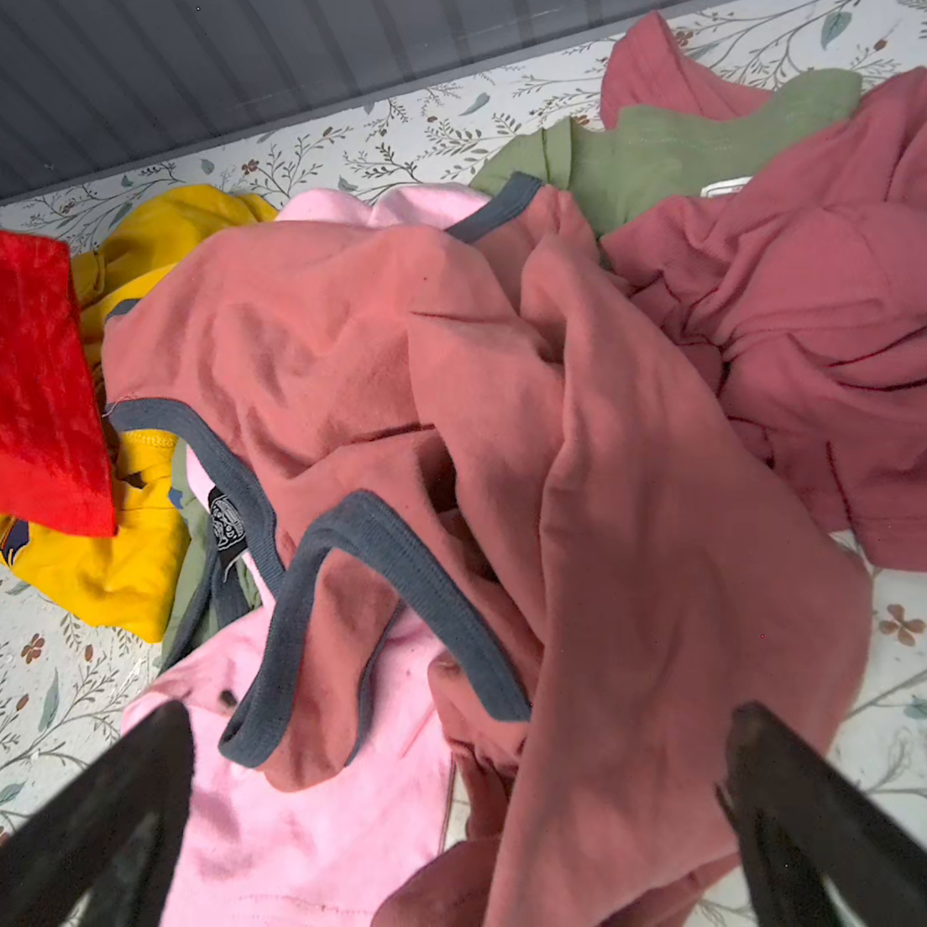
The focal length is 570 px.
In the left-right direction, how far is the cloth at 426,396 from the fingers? 0.4 inches left
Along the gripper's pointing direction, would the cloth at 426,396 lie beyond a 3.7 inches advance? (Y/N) Y
